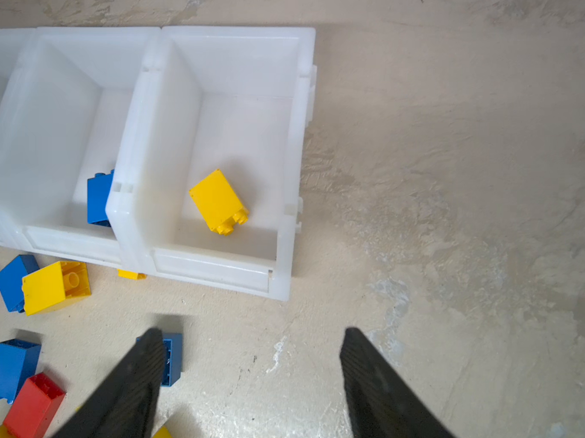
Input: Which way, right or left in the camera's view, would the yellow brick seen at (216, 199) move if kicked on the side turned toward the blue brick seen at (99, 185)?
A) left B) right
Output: B)
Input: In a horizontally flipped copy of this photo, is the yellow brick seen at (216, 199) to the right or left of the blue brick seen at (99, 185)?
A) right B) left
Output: B)
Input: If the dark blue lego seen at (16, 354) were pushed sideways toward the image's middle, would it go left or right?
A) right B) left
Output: A)
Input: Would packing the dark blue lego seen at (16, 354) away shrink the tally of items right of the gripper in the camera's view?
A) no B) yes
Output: A)
